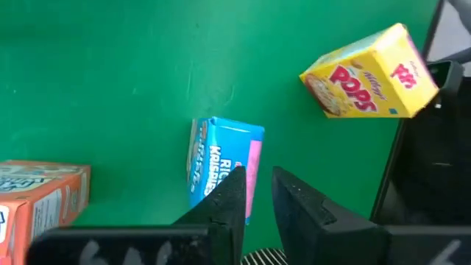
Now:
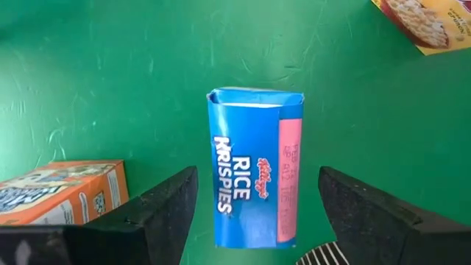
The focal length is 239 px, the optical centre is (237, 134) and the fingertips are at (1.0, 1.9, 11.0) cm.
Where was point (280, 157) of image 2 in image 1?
[248, 162]
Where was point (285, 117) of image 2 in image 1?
[254, 139]
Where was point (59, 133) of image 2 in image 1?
[27, 135]
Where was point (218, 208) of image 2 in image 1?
[204, 193]
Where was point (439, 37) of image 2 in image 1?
[335, 108]
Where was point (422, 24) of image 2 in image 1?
[326, 98]
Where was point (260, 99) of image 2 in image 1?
[239, 126]
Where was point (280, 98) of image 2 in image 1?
[250, 127]
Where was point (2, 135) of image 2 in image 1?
out of view
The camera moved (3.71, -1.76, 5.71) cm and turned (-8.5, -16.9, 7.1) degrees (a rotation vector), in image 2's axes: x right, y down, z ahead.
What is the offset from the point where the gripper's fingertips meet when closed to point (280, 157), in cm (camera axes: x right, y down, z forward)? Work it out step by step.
Same point in image 1: (248, 162)
Lens distortion: small
Corrected for the turn = (248, 162) rotated by (8.5, 16.9, -7.1) degrees = (323, 121)
Disparity in x = 323 - 280 = 43 px
Pixels from centre = 323 - 237 = 86 px
Depth = (focal length × move right - pixels from centre × move ahead) / disparity = (239 × 3.71 - 86 × 5.71) / 43 = (886.69 - 491.06) / 43 = 395.63 / 43 = 9.2 cm
Right of the camera = (x - centre x) × depth / focal length = (280 - 237) × 9.2 / 239 = 1.7 cm
Down from the camera = (y - centre y) × depth / focal length = (157 - 134) × 9.2 / 239 = 0.9 cm
Offset = (right, down, depth) - fingertips = (1.7, 0.9, 9.2) - (1.0, 1.9, 11.0) = (0.7, -1.0, -1.8) cm
If I closed now, would that point be between the fingertips? maybe
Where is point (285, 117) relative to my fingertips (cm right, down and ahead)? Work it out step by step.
Same point in image 1: (254, 139)
Lens distortion: small
Corrected for the turn = (254, 139) rotated by (8.5, 16.9, -7.1) degrees = (327, 95)
Disparity in x = 327 - 285 = 42 px
Pixels from centre = 327 - 237 = 90 px
Depth = (focal length × move right - pixels from centre × move ahead) / disparity = (239 × 3.71 - 90 × 5.71) / 42 = (886.69 - 513.9) / 42 = 372.79 / 42 = 8.9 cm
Right of the camera = (x - centre x) × depth / focal length = (285 - 237) × 8.9 / 239 = 1.8 cm
Down from the camera = (y - centre y) × depth / focal length = (117 - 134) × 8.9 / 239 = -0.6 cm
Offset = (right, down, depth) - fingertips = (1.8, -0.6, 8.9) - (1.0, 1.9, 11.0) = (0.8, -2.5, -2.1) cm
If I closed now, would that point be between the fingertips? no
